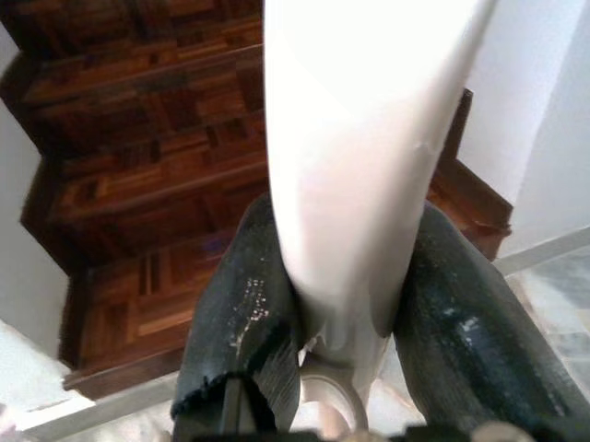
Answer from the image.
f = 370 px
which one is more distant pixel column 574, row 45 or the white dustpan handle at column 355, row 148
pixel column 574, row 45
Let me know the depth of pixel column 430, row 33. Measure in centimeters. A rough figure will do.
around 7 cm
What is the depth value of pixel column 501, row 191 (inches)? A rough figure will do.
around 31 in
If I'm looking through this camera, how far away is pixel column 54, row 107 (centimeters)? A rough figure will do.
around 85 cm
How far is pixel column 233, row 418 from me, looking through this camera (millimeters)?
around 80 mm
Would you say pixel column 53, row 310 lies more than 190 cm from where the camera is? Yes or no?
no
